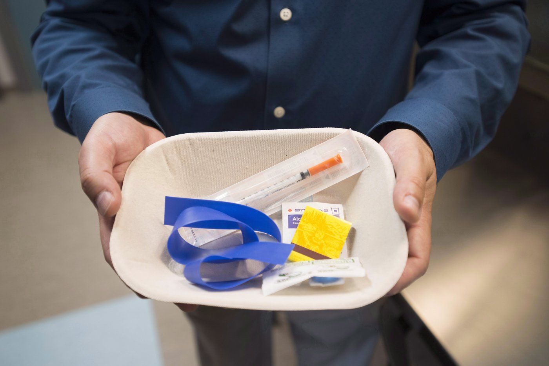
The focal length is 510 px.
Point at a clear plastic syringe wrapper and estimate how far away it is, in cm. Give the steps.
Position in the image: (289, 180)
Opposite edges: (182, 233), (359, 146)
Apparent size = √((359 − 182)² + (233 − 146)²) = 197 px
True size ≈ 17.4 cm
Distance = focal length × true size / apparent size = 510 × 17.4 / 197 = 45.0 cm
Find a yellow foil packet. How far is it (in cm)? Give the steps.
Position in the image: (318, 236)
Opposite edges: (288, 258), (348, 221)
Apparent size = √((348 − 288)² + (258 − 221)²) = 70 px
True size ≈ 5.7 cm
Distance = focal length × true size / apparent size = 510 × 5.7 / 70 = 41.5 cm
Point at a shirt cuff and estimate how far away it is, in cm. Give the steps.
Position in the image: (105, 106)
Opposite edges: (68, 114), (148, 103)
Apparent size = √((148 − 68)² + (114 − 103)²) = 81 px
True size ≈ 7.3 cm
Distance = focal length × true size / apparent size = 510 × 7.3 / 81 = 46.0 cm
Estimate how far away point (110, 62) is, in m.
0.50
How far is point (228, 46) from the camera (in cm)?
47.7
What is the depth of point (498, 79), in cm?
48.2
